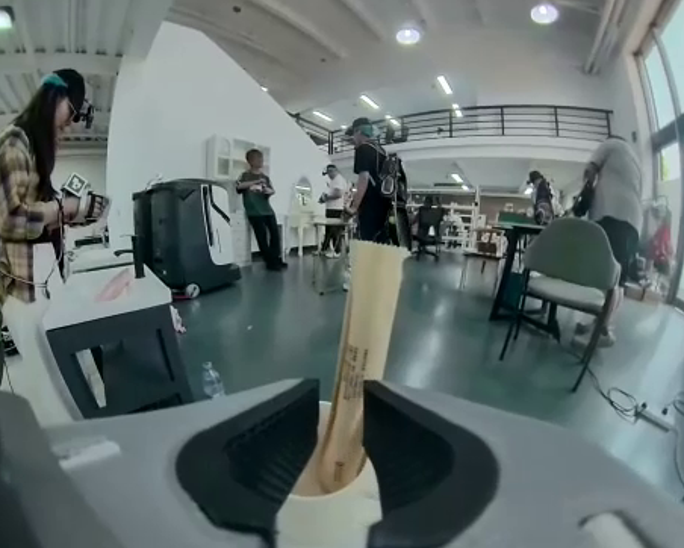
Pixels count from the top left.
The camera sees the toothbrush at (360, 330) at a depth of 0.4ft.
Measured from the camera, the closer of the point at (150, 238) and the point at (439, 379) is the point at (439, 379).
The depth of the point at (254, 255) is 12.4ft.
